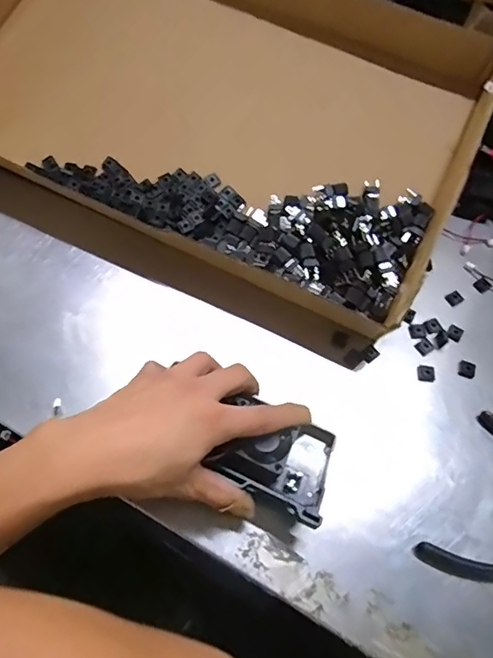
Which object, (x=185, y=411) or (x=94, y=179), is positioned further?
(x=94, y=179)

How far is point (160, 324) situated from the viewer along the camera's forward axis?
437 millimetres

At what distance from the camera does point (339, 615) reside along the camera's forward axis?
340 millimetres

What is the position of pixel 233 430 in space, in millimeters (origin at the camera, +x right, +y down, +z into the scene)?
(-9, 67, 323)

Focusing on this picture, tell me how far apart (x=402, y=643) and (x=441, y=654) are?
25mm

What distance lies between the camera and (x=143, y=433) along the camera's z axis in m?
0.29

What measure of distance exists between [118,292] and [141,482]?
0.694 ft

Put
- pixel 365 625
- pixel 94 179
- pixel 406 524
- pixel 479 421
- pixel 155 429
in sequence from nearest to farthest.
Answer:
pixel 155 429
pixel 365 625
pixel 406 524
pixel 479 421
pixel 94 179

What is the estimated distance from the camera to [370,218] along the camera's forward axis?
17.28 inches

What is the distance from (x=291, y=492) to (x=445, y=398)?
0.559 ft

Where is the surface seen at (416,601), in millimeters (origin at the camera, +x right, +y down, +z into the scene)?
(116, 187, 347)

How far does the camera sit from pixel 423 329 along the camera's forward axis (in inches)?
17.92

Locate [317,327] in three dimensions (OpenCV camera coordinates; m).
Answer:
(0.063, -0.002, 0.441)

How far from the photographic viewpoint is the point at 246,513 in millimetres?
341

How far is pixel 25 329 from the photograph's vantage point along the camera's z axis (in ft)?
1.41

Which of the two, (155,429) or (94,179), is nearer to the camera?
(155,429)

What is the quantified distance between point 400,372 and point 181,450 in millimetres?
227

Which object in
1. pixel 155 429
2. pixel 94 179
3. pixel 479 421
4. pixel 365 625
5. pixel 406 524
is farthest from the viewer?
pixel 94 179

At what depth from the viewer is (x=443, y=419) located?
0.42 m

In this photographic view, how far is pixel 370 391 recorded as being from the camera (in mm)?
431

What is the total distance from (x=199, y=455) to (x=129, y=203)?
0.27 meters

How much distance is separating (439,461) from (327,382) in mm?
107

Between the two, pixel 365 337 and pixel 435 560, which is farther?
pixel 365 337
